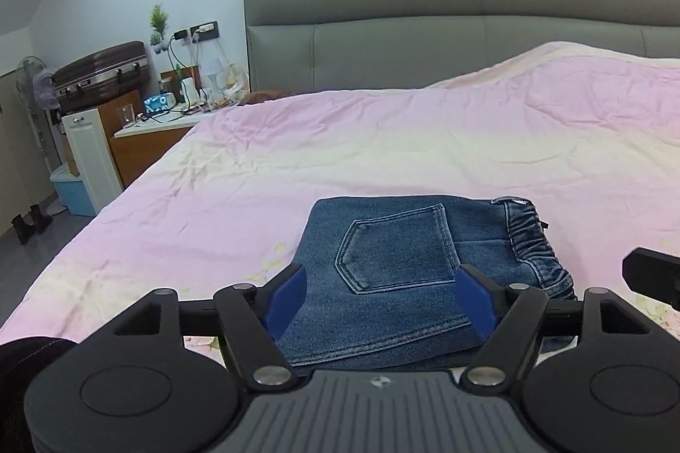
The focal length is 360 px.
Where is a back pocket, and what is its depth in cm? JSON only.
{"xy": [404, 250], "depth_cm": 41.0}
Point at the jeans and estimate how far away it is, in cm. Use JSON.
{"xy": [379, 261], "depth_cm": 40.4}
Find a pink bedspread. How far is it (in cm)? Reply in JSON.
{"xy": [621, 147], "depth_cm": 68.2}
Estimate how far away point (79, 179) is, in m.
1.680
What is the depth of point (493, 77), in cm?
112.1
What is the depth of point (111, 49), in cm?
143.2
